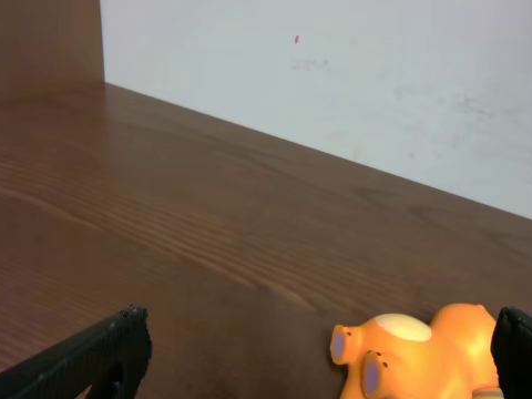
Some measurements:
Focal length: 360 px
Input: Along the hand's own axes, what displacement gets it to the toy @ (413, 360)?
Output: Right: 2.3 inches / down: 4.3 inches / forward: 3.2 inches
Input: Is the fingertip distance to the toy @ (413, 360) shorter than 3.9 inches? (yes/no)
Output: No
